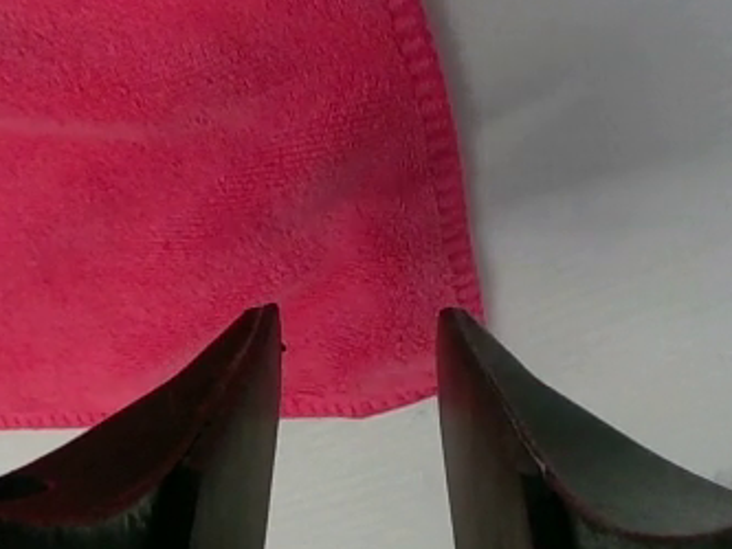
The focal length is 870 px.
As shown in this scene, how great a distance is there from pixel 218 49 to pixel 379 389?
0.285 ft

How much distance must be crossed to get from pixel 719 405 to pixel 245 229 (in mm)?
110

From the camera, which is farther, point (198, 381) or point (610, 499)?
point (198, 381)

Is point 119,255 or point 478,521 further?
point 119,255

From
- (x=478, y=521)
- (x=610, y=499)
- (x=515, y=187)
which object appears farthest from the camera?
(x=515, y=187)

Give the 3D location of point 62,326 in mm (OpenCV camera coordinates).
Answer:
(-71, 12, 204)

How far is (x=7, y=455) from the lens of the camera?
0.795ft

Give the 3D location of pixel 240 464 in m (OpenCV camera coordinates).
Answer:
(-0.015, 0.023, 0.107)

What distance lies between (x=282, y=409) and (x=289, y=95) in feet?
0.271

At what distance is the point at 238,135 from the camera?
0.162 metres

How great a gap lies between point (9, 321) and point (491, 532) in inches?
5.90

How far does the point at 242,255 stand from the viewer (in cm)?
18.0

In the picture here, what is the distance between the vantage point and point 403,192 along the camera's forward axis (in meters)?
0.165

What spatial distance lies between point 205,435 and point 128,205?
9.8 cm

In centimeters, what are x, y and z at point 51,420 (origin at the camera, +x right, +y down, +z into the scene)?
(-8.2, 3.8, 22.7)

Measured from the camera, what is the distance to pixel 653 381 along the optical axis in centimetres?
18.9

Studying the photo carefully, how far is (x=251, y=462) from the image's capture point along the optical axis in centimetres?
11.6

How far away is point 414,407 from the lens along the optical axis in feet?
0.675

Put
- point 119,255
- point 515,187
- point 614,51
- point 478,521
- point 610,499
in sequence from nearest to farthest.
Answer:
point 610,499, point 478,521, point 614,51, point 515,187, point 119,255

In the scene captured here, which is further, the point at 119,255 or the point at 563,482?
the point at 119,255

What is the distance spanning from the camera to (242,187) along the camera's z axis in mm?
169

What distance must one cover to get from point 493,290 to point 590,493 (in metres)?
0.107

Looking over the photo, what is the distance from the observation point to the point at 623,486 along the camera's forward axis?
7.5 cm
